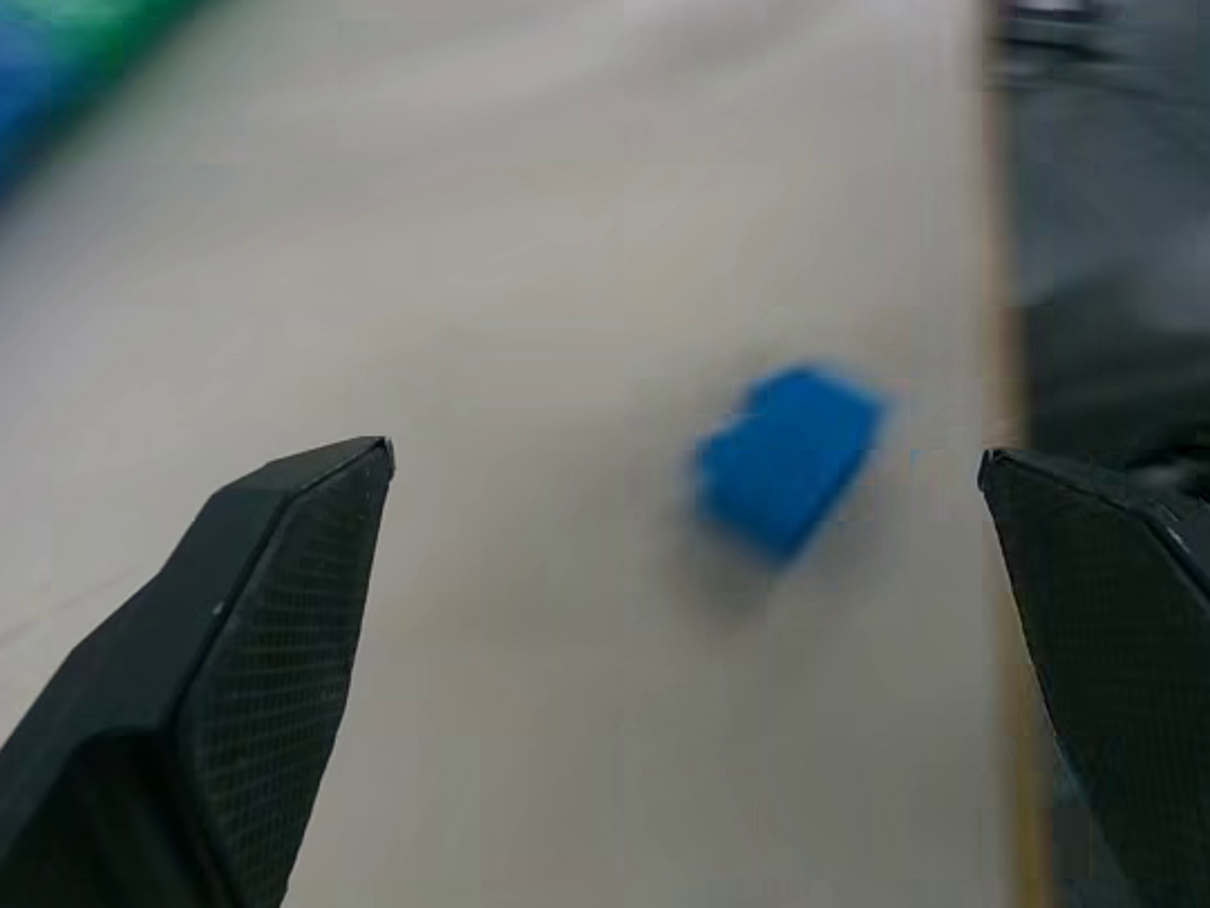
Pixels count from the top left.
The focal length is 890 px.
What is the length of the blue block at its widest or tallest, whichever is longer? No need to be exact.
I'd say 4 cm.
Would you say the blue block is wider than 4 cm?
No.
